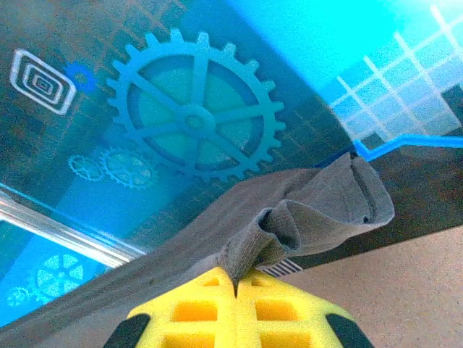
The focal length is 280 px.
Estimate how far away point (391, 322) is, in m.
0.529
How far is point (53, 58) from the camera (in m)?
0.411
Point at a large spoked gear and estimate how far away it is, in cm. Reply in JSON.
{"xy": [211, 130], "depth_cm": 46.8}
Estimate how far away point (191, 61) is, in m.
0.383
